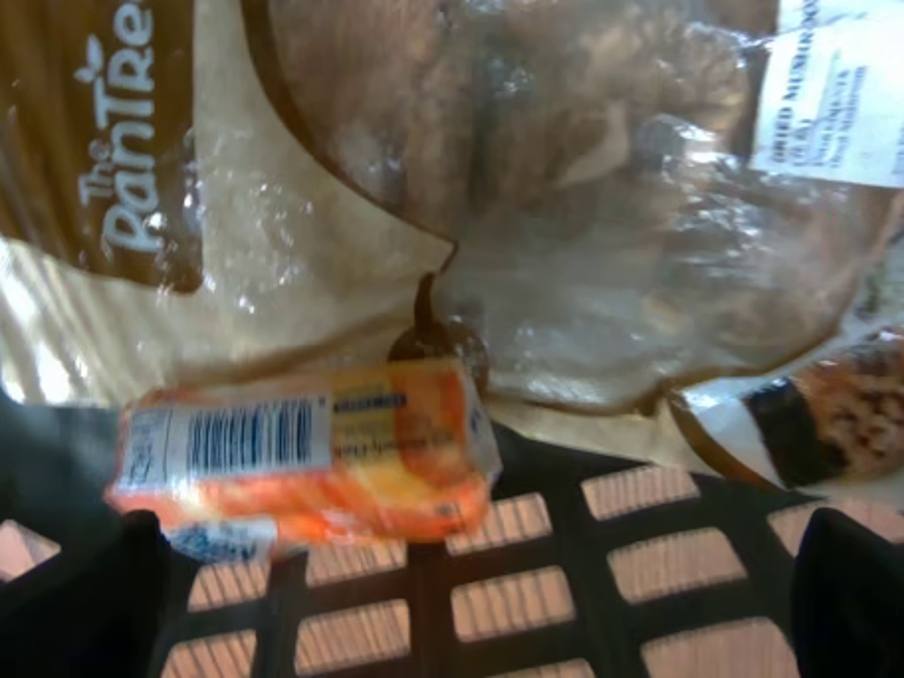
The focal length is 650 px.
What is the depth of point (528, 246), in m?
0.13
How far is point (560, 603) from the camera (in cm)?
13.7
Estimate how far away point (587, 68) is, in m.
0.12
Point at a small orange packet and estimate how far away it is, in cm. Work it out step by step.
Position in the image: (345, 456)
Opposite edges: (112, 483), (494, 443)
Span in the image = √((494 − 112)² + (483 − 443)²) = 384 px
Real span ≈ 7.7 cm
Distance = focal length × real span / span in the image = 650 × 7.7 / 384 = 13.0 cm
